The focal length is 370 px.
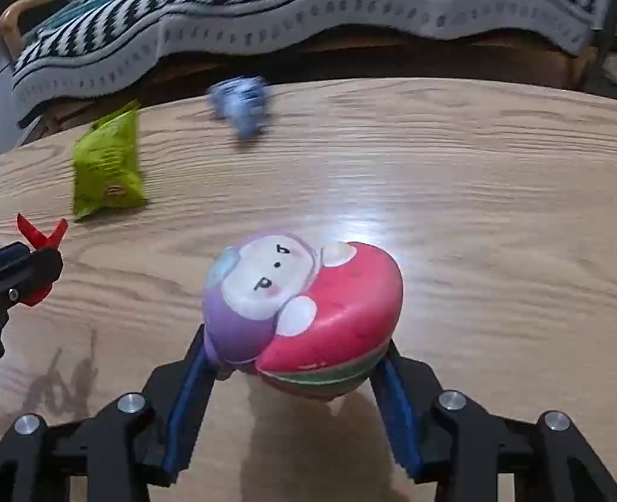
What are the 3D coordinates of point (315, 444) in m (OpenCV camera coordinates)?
(0.004, 0.086, 0.147)

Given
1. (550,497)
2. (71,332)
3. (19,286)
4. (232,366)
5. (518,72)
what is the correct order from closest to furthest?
1. (550,497)
2. (232,366)
3. (19,286)
4. (71,332)
5. (518,72)

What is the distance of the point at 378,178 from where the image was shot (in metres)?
0.235

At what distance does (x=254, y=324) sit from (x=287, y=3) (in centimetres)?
75.9

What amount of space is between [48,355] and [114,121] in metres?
0.180

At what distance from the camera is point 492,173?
22.5cm

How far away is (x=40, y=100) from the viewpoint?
0.773 meters

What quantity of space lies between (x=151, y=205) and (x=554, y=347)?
0.275 meters

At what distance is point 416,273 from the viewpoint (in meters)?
0.191

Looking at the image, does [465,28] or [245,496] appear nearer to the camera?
[245,496]

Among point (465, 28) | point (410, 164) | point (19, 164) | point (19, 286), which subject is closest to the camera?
point (19, 286)

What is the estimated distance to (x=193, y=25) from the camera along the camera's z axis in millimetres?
661

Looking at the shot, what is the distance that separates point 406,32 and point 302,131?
590 mm

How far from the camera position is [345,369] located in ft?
0.282

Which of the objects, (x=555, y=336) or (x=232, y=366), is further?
(x=555, y=336)

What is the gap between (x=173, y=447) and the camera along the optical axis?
6.6 cm

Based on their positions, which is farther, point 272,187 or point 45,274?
point 272,187

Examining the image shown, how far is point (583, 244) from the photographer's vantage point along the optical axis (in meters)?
0.182

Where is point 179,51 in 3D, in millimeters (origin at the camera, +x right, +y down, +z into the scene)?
(-287, -452, 705)

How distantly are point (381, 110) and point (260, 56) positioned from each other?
57.5 cm

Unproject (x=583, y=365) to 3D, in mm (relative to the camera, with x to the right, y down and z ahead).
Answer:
(142, 59, 142)

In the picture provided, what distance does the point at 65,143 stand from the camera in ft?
1.143

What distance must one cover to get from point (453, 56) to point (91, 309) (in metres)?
0.861
